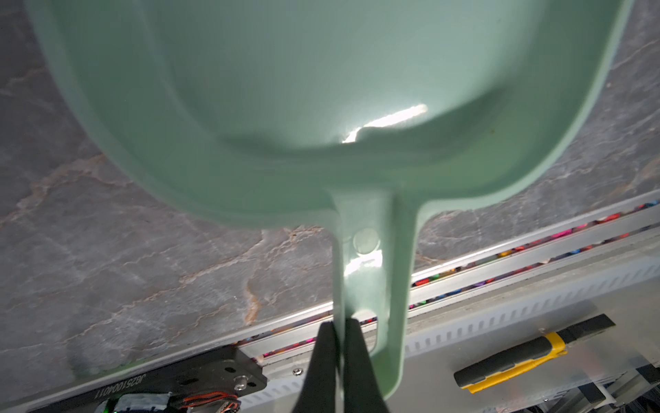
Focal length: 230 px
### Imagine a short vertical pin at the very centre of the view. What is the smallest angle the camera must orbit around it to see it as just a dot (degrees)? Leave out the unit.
37

